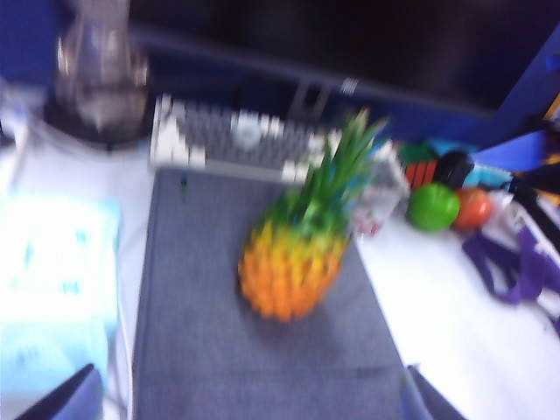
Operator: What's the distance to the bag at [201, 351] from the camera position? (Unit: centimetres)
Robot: About 37cm
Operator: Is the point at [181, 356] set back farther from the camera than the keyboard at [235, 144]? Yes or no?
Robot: No
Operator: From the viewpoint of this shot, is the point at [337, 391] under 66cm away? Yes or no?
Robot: Yes
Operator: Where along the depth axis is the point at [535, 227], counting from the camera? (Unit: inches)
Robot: About 27in
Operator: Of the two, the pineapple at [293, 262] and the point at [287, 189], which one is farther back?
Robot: The point at [287, 189]
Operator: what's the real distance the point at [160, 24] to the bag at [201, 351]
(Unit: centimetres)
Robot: About 37cm
